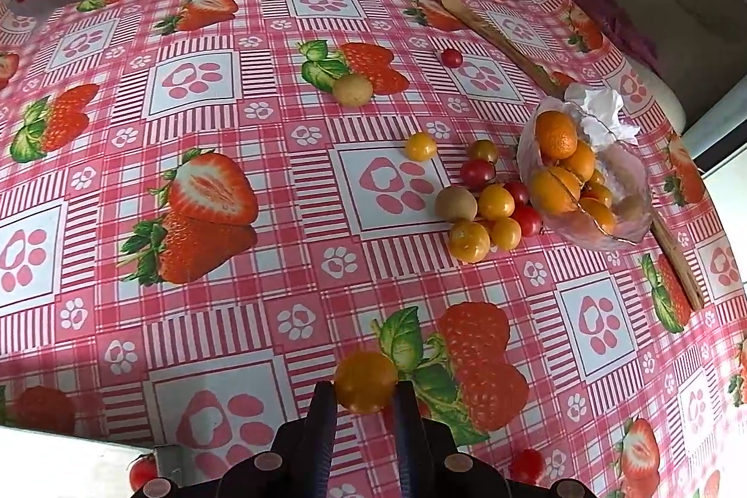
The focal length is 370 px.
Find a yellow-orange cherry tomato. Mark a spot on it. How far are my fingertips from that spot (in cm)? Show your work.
Where the fingertips would meet: pixel (364, 393), depth ≈ 13.1 cm
Yellow-orange cherry tomato: pixel (364, 380), depth ≈ 11.6 cm
Ahead = object depth - fingertip depth = 11.6 - 13.1 = -1.5 cm
Right of the fingertips ≈ 0.0 cm
Down from the fingertips ≈ -0.9 cm
Total distance = √(ahead² + right² + down²) = √((-1.5)² + 0.0² + (-0.9)²) = 1.7 cm
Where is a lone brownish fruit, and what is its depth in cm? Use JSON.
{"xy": [353, 89], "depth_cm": 21.9}
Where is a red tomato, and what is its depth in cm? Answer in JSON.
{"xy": [451, 57], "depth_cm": 27.0}
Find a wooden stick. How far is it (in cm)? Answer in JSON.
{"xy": [504, 41], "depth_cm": 31.5}
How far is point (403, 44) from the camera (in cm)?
28.0
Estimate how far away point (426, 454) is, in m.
0.08
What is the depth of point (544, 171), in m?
0.20
